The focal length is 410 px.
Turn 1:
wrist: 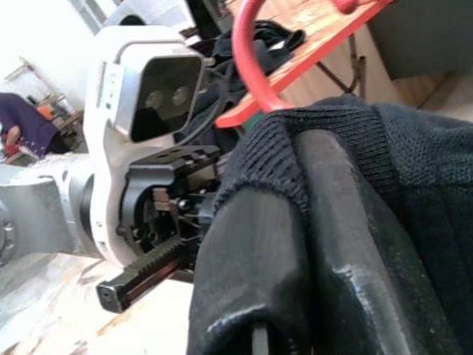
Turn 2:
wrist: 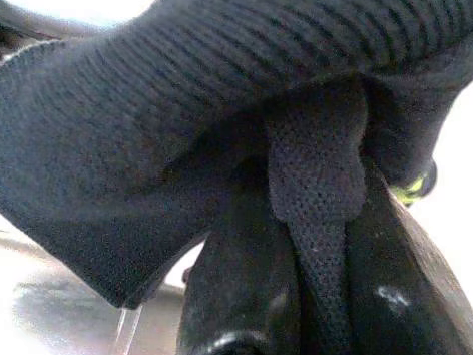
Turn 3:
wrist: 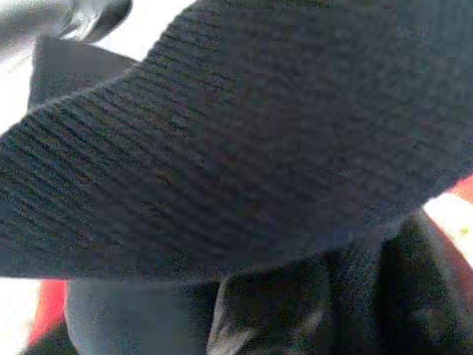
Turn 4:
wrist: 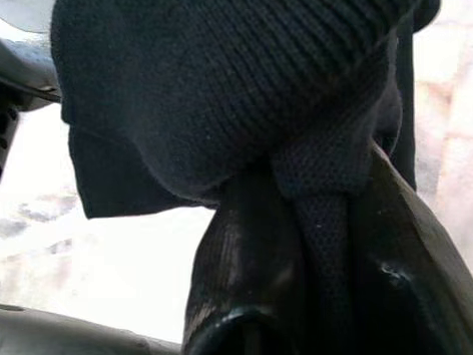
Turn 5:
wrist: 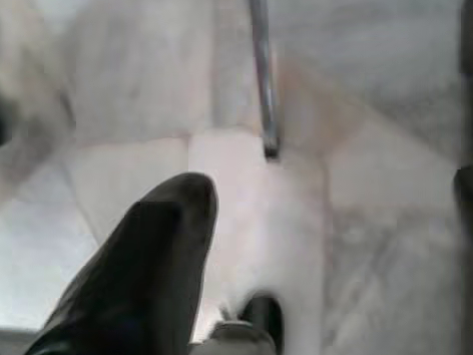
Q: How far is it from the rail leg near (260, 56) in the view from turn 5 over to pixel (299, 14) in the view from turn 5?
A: about 9.4cm
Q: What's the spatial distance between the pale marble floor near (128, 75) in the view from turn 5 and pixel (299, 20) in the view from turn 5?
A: about 29.5cm
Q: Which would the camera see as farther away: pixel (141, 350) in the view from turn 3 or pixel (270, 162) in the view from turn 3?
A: pixel (141, 350) in the view from turn 3
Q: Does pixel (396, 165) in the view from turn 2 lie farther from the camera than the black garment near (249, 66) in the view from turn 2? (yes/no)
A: yes
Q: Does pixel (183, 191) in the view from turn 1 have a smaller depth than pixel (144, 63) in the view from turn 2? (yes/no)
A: no
